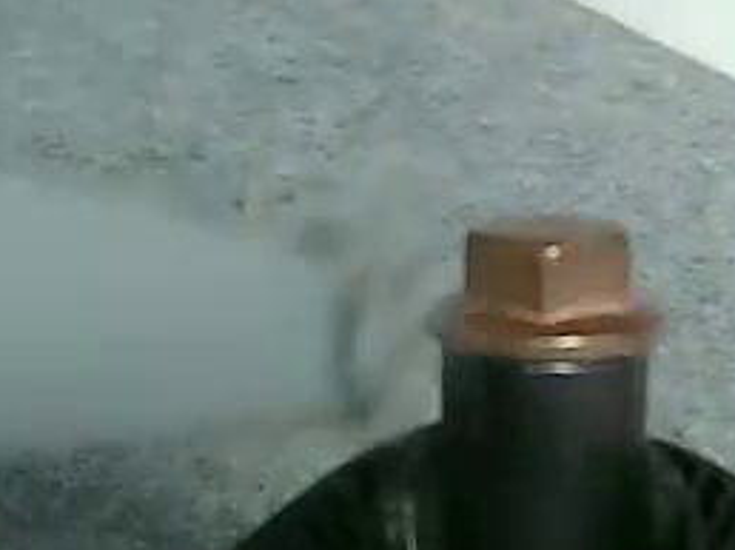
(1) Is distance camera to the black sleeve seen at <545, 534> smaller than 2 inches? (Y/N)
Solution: N.
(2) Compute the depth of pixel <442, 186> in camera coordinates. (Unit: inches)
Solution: 16.1 inches.
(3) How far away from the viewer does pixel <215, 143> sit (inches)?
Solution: 16.3 inches.
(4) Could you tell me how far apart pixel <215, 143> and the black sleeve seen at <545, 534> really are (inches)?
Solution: 12.3 inches.
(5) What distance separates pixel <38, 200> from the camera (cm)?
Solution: 38.1 centimeters.
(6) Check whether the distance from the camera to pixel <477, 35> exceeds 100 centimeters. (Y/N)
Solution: N.
